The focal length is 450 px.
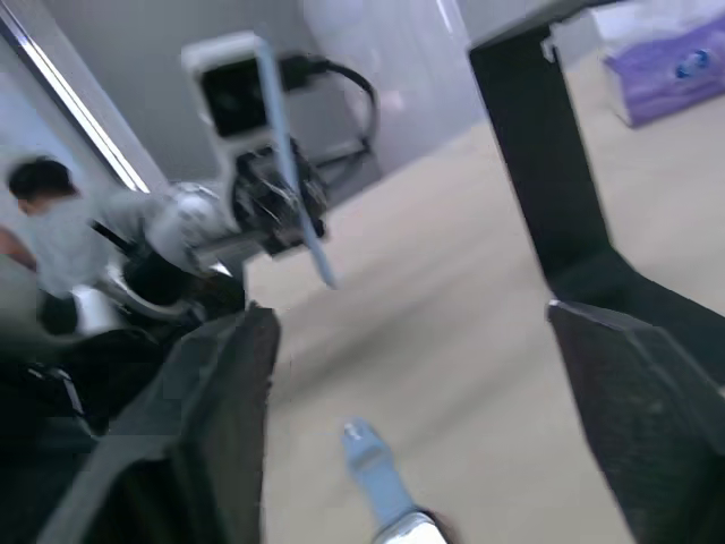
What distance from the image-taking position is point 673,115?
454 millimetres

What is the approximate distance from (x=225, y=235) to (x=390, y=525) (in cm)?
21.6

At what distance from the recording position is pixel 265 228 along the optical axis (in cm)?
24.3

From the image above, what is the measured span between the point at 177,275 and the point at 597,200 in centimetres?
30.6

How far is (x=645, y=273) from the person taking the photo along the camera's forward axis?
28.3 centimetres

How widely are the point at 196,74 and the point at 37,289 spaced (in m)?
0.217

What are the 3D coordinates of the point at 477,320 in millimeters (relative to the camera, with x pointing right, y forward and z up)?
(84, 324, -35)

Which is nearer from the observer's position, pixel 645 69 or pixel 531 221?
pixel 531 221

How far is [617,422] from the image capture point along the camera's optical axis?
0.243 ft

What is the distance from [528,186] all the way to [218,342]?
228mm

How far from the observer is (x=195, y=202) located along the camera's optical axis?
0.329m

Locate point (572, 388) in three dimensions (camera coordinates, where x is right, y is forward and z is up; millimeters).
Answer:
(43, 91, -24)

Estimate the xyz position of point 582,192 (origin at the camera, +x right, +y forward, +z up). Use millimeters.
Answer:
(131, 264, 47)

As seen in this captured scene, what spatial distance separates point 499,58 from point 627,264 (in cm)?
15.6

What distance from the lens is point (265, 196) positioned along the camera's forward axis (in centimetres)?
24.5

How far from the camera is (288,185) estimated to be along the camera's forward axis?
0.242 meters

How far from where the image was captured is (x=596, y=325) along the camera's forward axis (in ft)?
0.263

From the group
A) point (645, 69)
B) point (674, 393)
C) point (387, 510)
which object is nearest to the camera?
point (674, 393)

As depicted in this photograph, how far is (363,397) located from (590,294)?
0.163 metres

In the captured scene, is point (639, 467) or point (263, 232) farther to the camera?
point (263, 232)

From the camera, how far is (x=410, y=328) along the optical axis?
355mm

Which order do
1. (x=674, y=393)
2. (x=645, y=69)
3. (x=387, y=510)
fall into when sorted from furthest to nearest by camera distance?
1. (x=645, y=69)
2. (x=387, y=510)
3. (x=674, y=393)

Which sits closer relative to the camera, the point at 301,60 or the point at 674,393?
the point at 674,393
